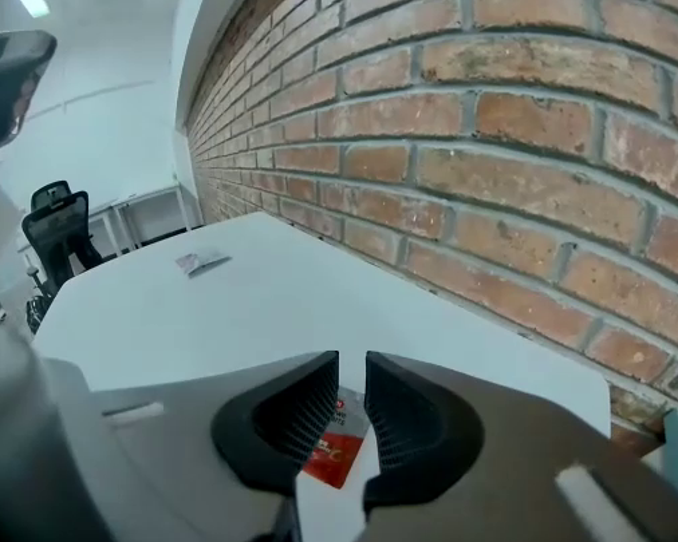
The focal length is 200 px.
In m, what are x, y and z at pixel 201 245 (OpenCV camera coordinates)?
(-0.299, -0.052, 0.396)

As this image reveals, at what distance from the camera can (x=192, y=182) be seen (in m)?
2.13

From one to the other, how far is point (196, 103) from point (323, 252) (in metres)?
1.70

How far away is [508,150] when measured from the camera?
0.12 m

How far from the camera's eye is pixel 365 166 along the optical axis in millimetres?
253

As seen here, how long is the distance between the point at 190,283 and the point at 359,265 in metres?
0.27

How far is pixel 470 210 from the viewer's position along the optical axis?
0.17 metres

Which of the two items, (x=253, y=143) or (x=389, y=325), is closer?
(x=389, y=325)

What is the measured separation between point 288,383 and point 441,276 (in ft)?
0.71

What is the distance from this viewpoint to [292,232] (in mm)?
437

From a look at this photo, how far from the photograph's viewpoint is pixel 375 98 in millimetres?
197

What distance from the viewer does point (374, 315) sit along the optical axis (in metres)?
0.23

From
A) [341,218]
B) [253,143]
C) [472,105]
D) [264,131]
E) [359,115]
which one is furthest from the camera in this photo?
[253,143]

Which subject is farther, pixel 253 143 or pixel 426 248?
pixel 253 143

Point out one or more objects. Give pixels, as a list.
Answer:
- red packet (331, 459)

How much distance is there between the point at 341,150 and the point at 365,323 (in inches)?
9.70

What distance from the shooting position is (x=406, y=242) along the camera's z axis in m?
0.25

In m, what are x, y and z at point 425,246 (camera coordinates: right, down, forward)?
(0.106, -0.029, 0.233)
